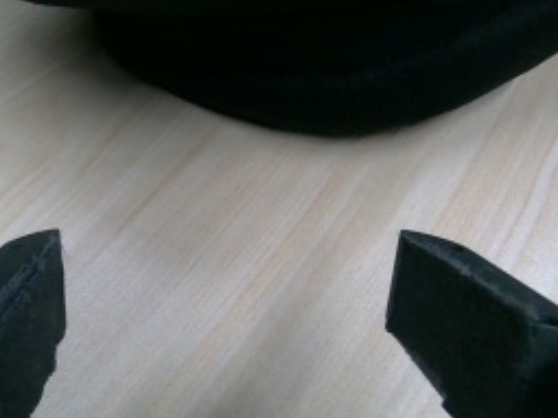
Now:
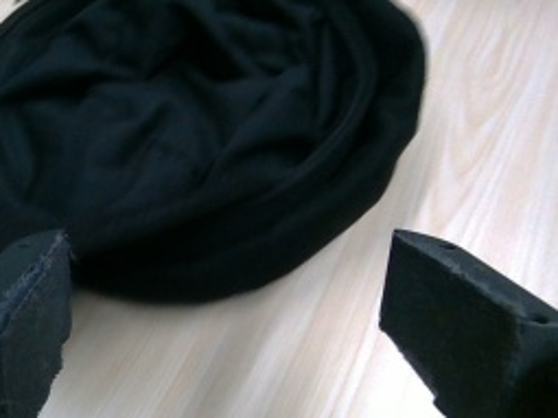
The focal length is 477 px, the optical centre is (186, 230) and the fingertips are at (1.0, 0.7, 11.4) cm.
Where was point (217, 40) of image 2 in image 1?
out of view
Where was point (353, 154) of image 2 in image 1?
out of view
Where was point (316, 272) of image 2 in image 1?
[473, 124]
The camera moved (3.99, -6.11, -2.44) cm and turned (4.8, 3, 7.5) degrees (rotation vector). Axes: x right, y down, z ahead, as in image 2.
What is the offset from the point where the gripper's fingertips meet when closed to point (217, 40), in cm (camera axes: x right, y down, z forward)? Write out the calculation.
Same point in image 1: out of view, so can't triangulate
Depth ≈ 25.5 cm
Right of the camera = (x − centre x) × depth / focal length = (217 − 186) × 25.5 / 477 = 1.7 cm
Down from the camera = (y − centre y) × depth / focal length = (40 − 230) × 25.5 / 477 = -10.2 cm
From the fingertips = (right, down, depth) − fingertips = (1.7, -10.2, 25.5) − (1.0, 0.7, 11.4) = (0.7, -10.9, 14.1) cm
Between the fingers? no
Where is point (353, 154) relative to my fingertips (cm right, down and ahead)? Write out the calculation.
Same point in image 1: out of view, so can't triangulate
Depth ≈ 22.4 cm
Right of the camera = (x − centre x) × depth / focal length = (353 − 186) × 22.4 / 477 = 7.8 cm
Down from the camera = (y − centre y) × depth / focal length = (154 − 230) × 22.4 / 477 = -3.6 cm
From the fingertips = (right, down, depth) − fingertips = (7.8, -3.6, 22.4) − (1.0, 0.7, 11.4) = (6.8, -4.3, 11.0) cm
Between the fingers? no
